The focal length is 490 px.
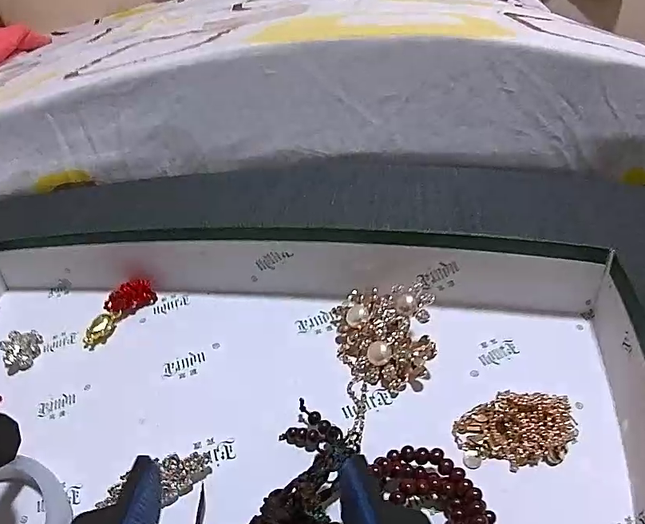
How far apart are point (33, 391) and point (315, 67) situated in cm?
32.5

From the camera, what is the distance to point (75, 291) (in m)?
0.243

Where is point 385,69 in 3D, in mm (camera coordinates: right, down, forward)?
(55, -159, 382)

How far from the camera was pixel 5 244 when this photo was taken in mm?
241

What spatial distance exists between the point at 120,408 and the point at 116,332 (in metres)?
0.048

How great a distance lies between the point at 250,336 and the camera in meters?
0.204

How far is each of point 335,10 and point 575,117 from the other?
371 millimetres

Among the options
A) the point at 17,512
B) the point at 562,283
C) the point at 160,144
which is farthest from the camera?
the point at 160,144

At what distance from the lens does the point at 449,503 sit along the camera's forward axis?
5.11 inches

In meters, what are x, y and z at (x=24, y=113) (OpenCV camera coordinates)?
(-0.310, -0.174, 0.444)

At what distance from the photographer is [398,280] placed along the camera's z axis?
0.209 meters

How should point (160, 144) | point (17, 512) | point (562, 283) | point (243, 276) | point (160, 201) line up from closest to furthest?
point (17, 512) < point (562, 283) < point (243, 276) < point (160, 201) < point (160, 144)

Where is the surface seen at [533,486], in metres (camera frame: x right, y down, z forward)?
(0.071, 0.069, 0.137)

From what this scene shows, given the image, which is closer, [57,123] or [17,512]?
[17,512]

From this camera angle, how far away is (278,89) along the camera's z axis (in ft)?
1.317

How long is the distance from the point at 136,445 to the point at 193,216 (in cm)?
20.2

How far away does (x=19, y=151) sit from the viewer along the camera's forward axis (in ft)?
1.484

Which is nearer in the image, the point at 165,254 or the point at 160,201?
the point at 165,254

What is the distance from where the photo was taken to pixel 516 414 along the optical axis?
0.500 feet

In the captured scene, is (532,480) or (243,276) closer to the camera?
(532,480)

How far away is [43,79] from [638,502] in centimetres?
76.7

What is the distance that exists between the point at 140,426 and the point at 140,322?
6.2 cm

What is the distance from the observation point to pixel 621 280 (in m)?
0.172
